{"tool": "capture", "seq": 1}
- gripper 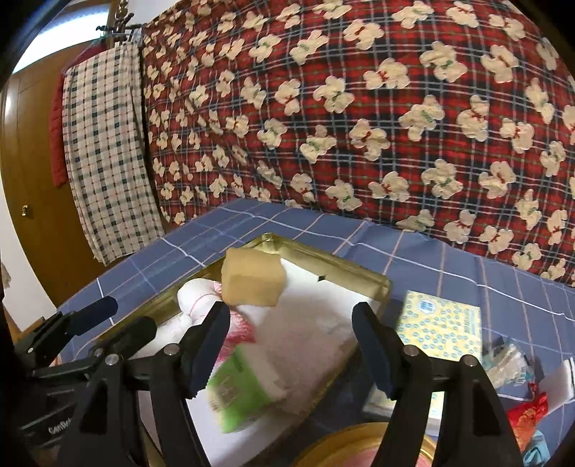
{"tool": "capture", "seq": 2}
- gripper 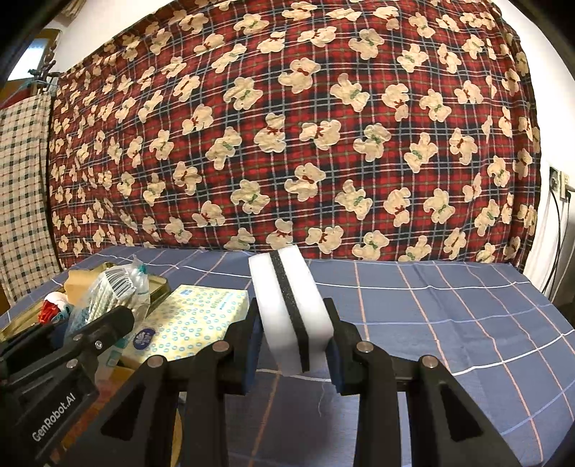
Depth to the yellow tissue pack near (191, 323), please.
Around 17.7 cm.
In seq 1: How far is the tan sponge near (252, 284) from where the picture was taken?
The tan sponge near (252, 284) sits about 22.6 cm away.
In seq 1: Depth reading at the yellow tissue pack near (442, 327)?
Around 15.3 cm.
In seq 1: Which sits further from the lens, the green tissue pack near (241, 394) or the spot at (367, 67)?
The spot at (367, 67) sits farther back.
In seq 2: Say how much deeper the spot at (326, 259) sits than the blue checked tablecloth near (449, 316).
The spot at (326, 259) is 19.4 cm farther back.
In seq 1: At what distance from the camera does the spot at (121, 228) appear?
I'd say 76.9 cm.
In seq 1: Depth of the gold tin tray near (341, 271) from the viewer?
About 26.4 cm.
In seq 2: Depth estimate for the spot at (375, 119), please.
Its depth is about 33.0 cm.
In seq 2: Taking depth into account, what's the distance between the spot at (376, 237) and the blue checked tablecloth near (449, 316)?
Best guess: 22.1 cm.
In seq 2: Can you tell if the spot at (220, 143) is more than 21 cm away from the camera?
Yes
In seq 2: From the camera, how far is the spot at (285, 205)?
It's about 41.7 cm away.
